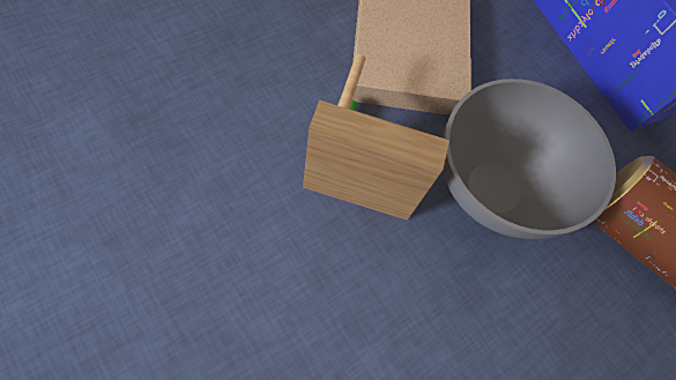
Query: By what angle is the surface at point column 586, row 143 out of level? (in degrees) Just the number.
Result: 75
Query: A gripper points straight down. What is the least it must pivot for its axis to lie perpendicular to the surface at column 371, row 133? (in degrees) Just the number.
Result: 0
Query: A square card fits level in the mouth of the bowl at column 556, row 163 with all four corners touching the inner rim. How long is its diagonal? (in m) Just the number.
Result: 0.124
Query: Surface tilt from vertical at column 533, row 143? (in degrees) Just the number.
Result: 40
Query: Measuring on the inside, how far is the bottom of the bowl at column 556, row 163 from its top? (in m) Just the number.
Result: 0.062
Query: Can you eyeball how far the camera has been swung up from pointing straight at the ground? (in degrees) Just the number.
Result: 26
